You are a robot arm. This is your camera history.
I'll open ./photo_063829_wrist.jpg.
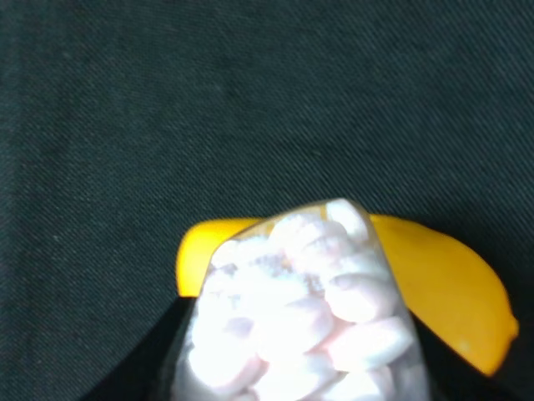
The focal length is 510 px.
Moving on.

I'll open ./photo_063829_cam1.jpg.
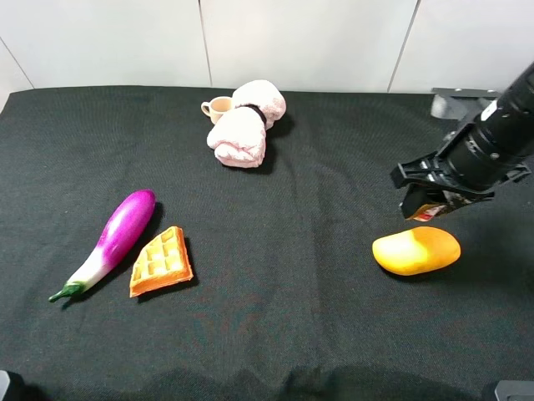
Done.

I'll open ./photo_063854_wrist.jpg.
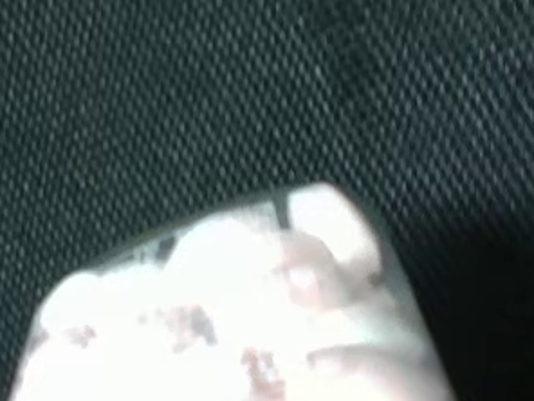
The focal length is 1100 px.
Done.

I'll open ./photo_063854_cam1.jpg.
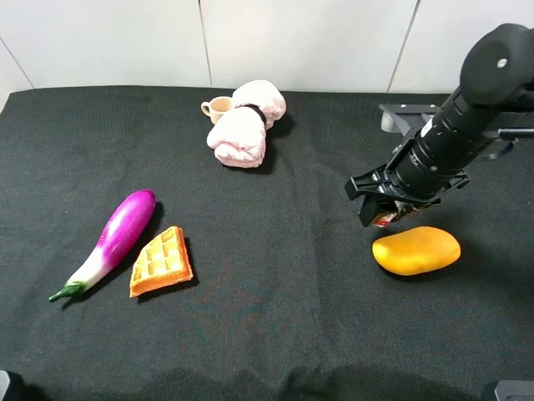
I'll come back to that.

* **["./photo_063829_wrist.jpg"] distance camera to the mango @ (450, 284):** 166 millimetres.
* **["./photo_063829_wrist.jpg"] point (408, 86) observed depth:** 195 millimetres.
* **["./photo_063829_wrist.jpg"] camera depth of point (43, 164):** 226 millimetres.
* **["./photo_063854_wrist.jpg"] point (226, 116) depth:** 178 millimetres.
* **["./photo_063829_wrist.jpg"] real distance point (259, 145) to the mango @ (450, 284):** 91 millimetres.
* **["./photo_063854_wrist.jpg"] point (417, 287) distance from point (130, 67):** 59 millimetres.
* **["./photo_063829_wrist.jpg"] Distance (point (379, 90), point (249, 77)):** 52 millimetres.
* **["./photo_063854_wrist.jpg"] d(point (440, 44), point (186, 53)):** 39 millimetres.
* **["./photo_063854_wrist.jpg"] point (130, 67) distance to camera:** 177 millimetres.
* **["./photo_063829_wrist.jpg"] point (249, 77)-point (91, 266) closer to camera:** Point (249, 77).
